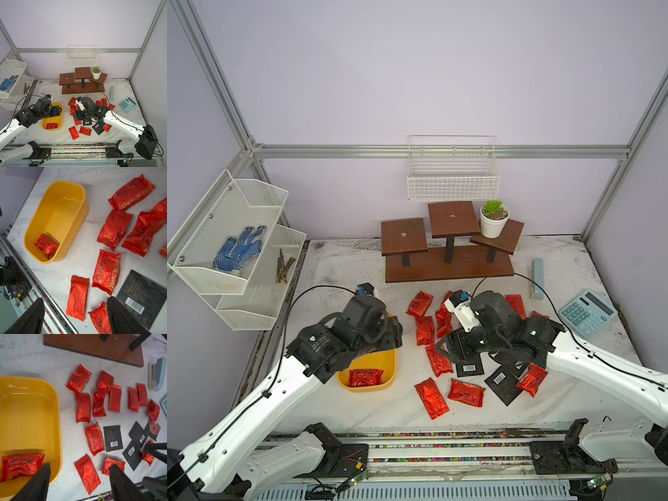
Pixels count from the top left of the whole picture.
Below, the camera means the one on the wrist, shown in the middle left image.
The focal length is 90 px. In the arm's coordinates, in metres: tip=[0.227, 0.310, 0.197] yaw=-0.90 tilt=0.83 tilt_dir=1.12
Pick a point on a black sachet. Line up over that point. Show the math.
Black sachet: pixel (142, 297)
Where the gripper would land: (102, 286)
Gap right in the image ≈ 0.082 m
Gap up in the image ≈ -0.019 m
Image right, in the arm's axes = (cos(yaw), sin(yaw)) = (cos(-0.90), sin(-0.90)) = (0.622, -0.783)
Image up, in the arm's axes = (-sin(yaw), cos(yaw)) = (0.783, 0.622)
Move = gap right × image right + gap up × image up = 0.082 × (0.622, -0.783) + (-0.019) × (0.783, 0.622) = (0.036, -0.076) m
New position = tip + move = (0.227, 0.310) + (0.036, -0.076) = (0.263, 0.234) m
Distance to move = √(0.036² + (-0.076)²) = 0.084 m
Lined up to begin with (within 0.02 m)? 0.084 ≥ 0.02, so no
